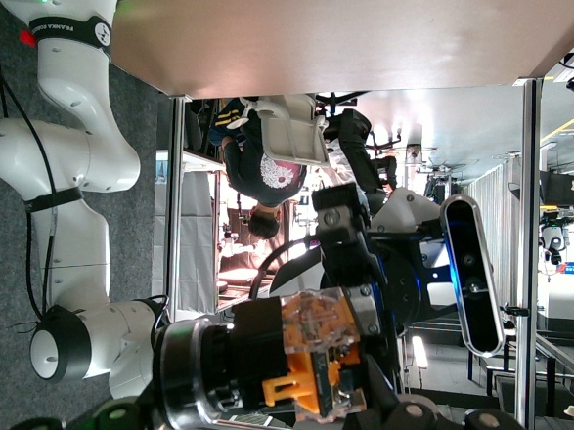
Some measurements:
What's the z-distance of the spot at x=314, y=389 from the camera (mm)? 113 millimetres
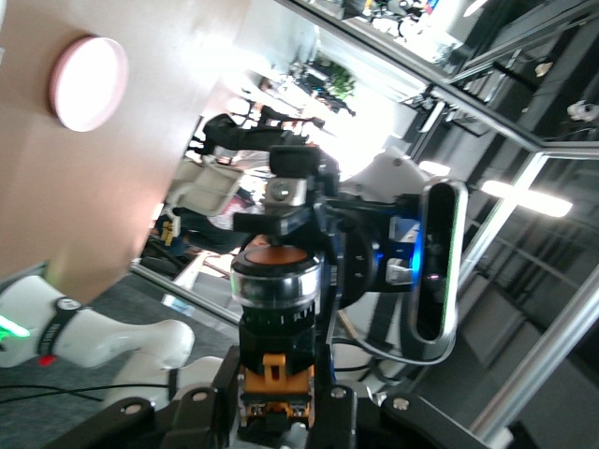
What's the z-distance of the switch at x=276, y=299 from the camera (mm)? 135 millimetres
